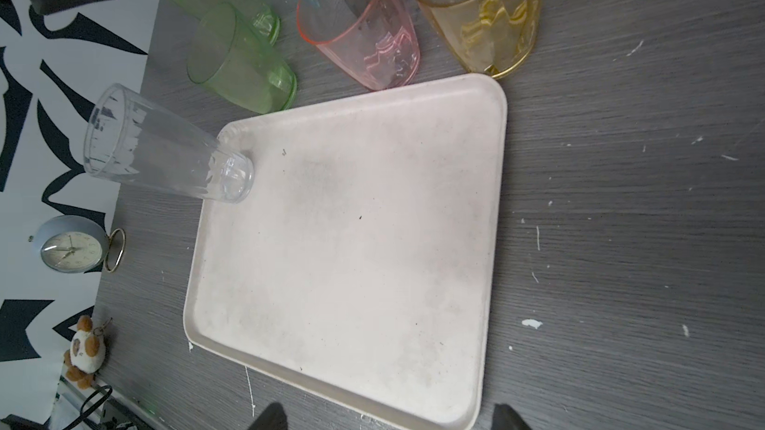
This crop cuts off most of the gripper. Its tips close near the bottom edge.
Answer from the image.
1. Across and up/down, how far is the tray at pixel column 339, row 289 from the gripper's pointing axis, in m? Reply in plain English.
Move 0.056 meters left and 0.086 meters down.
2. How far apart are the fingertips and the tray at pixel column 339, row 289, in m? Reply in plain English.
Approximately 0.212 meters.
